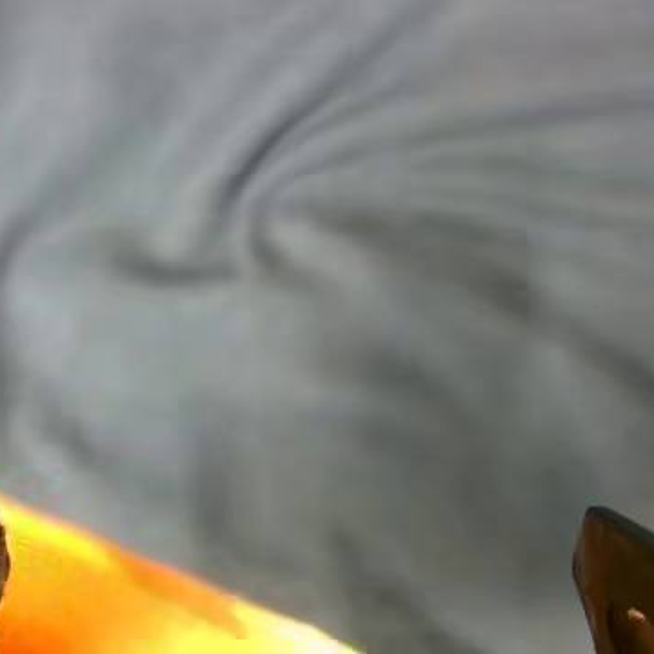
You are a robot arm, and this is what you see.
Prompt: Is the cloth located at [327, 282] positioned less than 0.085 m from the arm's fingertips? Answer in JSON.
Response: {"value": false}

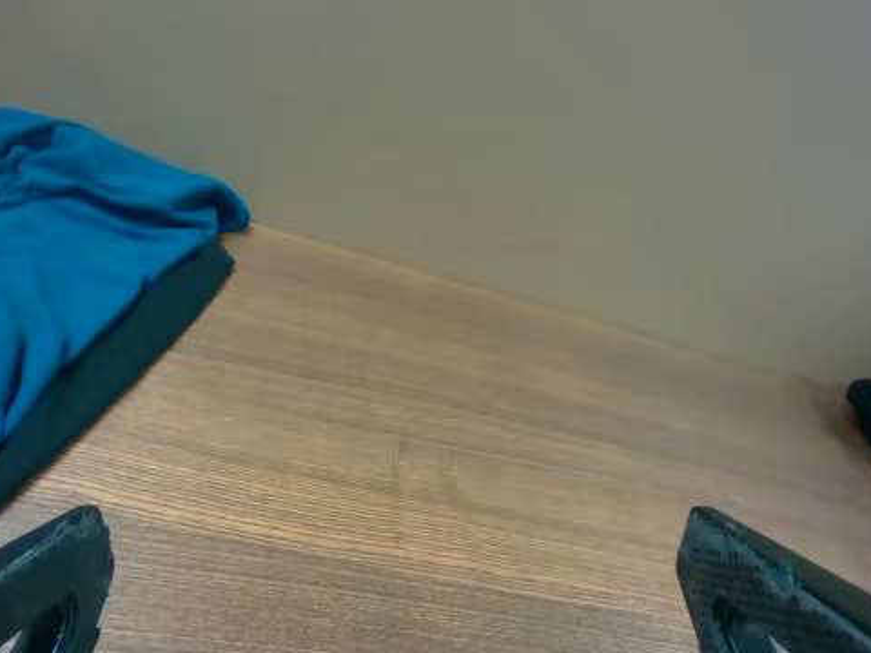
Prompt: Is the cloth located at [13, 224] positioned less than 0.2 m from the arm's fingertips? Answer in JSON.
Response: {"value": false}

